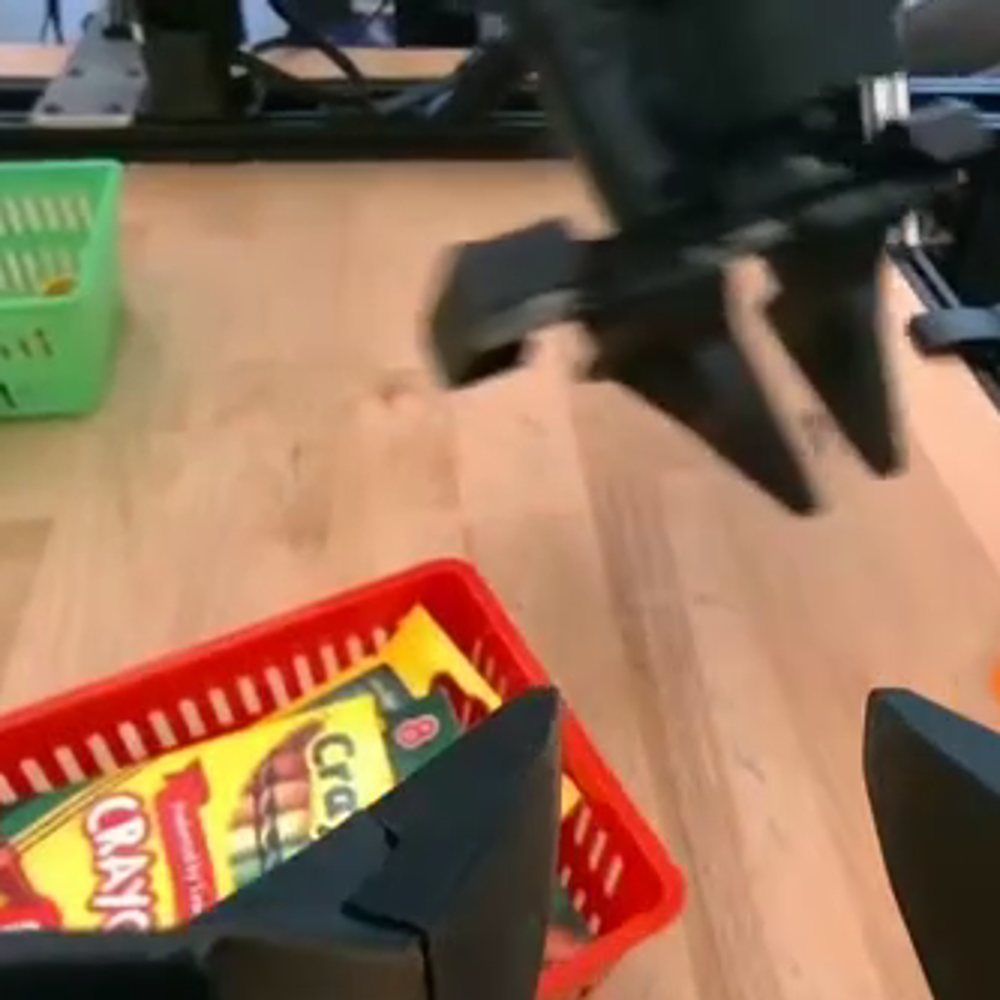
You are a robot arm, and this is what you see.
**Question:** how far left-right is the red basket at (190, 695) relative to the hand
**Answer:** Left by 116 mm

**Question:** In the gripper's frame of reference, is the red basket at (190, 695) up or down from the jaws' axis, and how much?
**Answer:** Down by 57 mm

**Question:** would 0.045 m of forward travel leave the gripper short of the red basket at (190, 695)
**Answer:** Yes

